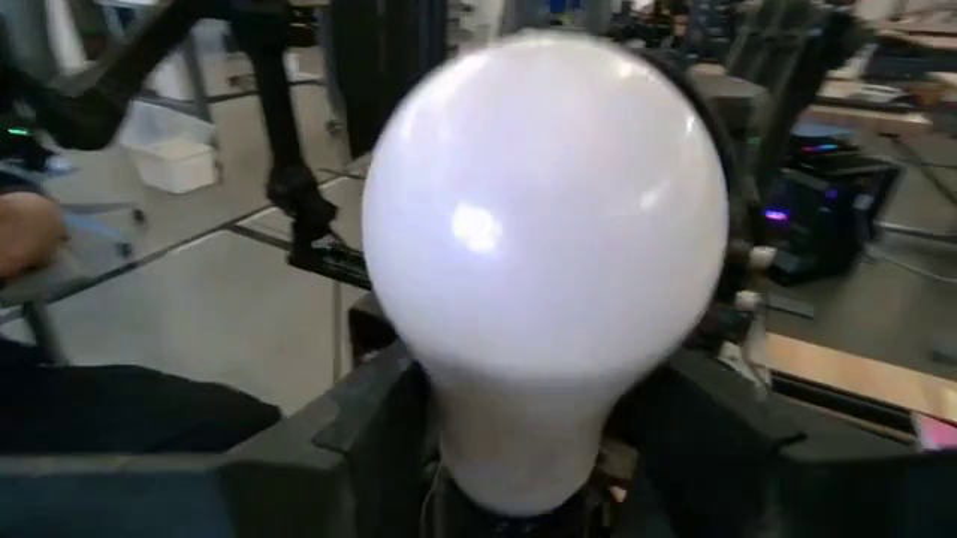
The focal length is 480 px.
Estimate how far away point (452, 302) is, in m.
0.07
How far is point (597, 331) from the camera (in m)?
0.07
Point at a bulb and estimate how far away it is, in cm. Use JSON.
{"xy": [546, 201], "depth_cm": 6.2}
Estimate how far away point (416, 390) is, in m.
0.09
